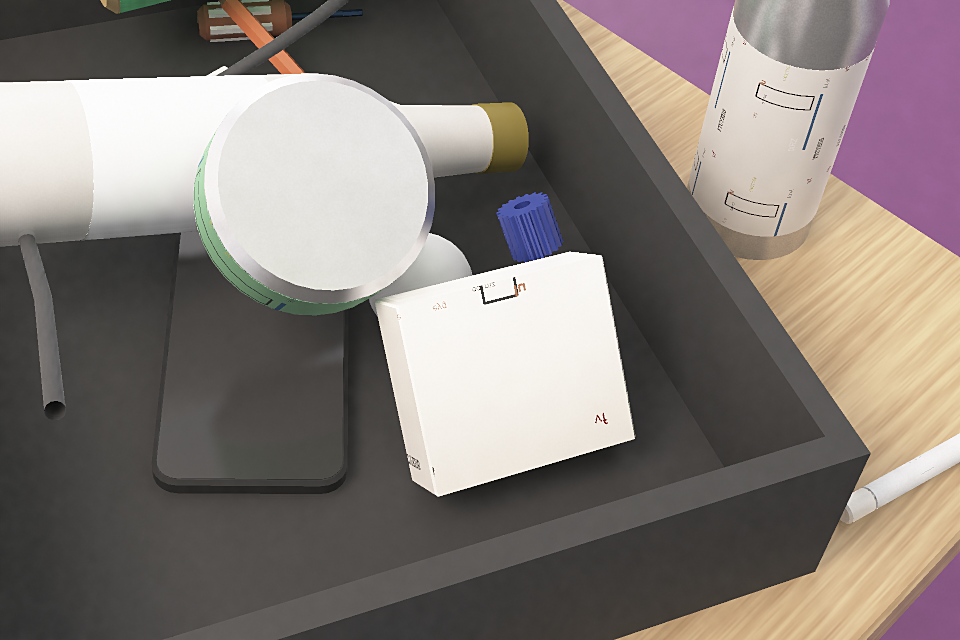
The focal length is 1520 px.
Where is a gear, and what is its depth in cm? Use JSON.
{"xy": [530, 227], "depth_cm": 57.9}
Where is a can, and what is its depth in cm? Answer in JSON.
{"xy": [313, 194], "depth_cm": 54.1}
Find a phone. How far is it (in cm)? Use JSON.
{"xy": [247, 390], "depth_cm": 58.7}
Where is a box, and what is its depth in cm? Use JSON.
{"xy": [505, 371], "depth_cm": 55.3}
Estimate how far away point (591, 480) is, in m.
0.583
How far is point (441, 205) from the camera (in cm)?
67.5
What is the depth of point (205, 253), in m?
0.632
